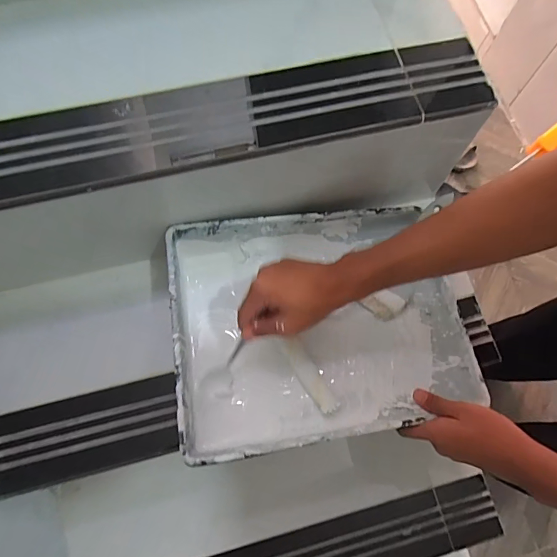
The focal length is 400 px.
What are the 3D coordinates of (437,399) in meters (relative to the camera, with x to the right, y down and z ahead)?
(0.179, 0.137, 0.452)

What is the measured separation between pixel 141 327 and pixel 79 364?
3.66 inches

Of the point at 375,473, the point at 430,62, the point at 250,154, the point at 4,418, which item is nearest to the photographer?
the point at 250,154

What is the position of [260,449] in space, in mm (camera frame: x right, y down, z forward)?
(-19, 181, 424)

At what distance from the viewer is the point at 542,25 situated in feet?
4.35

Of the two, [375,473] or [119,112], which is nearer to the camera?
[119,112]

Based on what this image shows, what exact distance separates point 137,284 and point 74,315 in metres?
0.10

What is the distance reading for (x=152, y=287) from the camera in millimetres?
550

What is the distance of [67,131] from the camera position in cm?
40.9

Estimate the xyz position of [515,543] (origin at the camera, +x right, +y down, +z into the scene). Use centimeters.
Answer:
(59.1, 66.1, 99.9)

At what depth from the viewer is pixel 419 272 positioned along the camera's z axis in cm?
38.5

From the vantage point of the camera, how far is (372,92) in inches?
17.35

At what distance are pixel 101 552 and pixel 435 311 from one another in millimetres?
623

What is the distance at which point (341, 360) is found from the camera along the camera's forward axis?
496 millimetres

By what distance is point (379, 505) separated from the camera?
2.160ft

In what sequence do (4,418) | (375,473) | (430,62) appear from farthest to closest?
(375,473), (4,418), (430,62)

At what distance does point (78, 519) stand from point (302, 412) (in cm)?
43.0

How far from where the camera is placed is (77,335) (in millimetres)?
541

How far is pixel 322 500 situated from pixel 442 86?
0.63m

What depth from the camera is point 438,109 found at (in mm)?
436

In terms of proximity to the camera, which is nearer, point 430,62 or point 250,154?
point 250,154

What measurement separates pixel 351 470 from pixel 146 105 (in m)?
0.63
